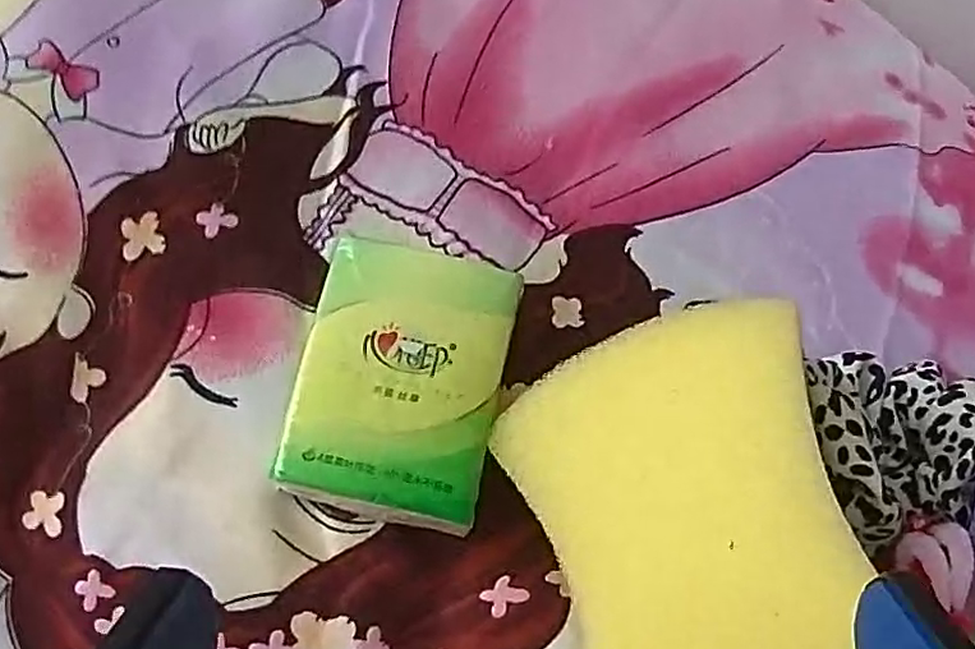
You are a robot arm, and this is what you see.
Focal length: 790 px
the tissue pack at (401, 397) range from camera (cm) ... 18
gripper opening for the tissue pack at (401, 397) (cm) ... 5
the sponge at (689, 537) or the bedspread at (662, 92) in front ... sponge
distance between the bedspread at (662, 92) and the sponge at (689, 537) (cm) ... 16
